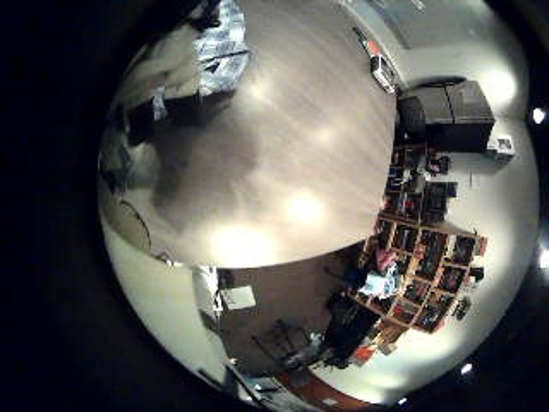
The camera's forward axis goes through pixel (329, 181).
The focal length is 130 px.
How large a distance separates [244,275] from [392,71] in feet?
5.651

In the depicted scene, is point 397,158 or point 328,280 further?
point 397,158

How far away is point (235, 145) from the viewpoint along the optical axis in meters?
0.178

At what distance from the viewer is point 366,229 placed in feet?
1.506

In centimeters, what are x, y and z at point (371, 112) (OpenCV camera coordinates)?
(16.0, -26.3, 44.2)

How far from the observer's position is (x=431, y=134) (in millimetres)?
1503

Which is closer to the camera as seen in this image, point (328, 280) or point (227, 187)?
point (227, 187)

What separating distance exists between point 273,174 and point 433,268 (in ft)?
7.248

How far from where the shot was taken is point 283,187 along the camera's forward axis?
0.242m

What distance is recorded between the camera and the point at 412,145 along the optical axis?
5.780 ft

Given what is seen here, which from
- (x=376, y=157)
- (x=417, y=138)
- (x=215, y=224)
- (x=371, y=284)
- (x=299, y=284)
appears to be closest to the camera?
(x=215, y=224)

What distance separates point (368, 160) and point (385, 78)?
1.338ft

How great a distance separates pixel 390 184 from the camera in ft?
6.662

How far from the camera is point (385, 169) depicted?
53.2 centimetres

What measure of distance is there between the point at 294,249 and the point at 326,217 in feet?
0.367

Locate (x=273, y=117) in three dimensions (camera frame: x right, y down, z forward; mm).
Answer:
(-106, -121, 217)

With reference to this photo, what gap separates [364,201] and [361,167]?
12.0 cm

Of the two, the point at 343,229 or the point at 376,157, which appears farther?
the point at 376,157

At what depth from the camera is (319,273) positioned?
1.320m

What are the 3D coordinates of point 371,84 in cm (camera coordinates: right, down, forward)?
(17.6, -40.5, 44.6)

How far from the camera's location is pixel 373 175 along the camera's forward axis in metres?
0.465

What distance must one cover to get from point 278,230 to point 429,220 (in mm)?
2003

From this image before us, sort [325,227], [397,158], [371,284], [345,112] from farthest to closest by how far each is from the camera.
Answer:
[397,158] → [371,284] → [345,112] → [325,227]
